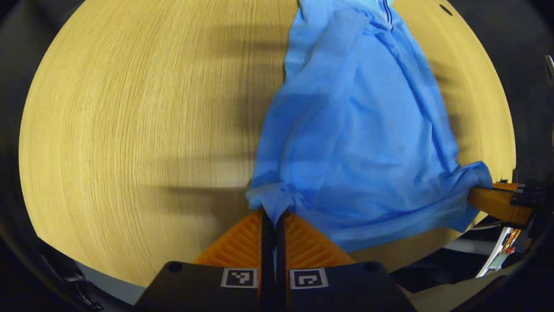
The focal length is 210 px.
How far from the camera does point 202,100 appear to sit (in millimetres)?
181

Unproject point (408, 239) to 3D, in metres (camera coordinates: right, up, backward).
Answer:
(0.162, -0.124, -0.192)

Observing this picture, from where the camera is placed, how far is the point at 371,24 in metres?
0.206

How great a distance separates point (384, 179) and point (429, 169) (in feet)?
0.251

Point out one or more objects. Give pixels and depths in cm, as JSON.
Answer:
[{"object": "wooden table", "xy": [136, 111], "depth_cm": 17.1}, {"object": "wrinkled light-blue polo shirt", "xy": [355, 125], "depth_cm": 19.1}]

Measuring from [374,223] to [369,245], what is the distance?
0.098ft

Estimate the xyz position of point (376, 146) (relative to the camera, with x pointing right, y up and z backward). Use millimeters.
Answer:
(102, 9, -189)

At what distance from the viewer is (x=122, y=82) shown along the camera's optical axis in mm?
169

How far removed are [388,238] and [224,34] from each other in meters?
0.327

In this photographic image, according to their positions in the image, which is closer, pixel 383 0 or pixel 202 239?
pixel 202 239

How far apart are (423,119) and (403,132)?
0.049 metres

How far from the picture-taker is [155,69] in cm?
17.6

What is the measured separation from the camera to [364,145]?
0.619 ft

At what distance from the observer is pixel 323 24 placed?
0.196 meters

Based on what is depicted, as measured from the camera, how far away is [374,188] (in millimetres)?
185

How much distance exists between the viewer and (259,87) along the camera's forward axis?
18.9cm
